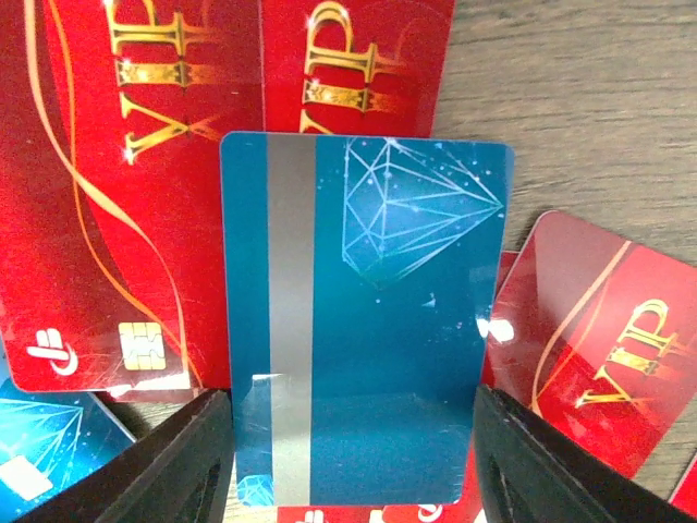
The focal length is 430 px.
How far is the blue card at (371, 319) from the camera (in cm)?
8.8
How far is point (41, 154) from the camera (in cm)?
7.4
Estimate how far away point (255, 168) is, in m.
0.08
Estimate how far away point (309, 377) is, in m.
0.09
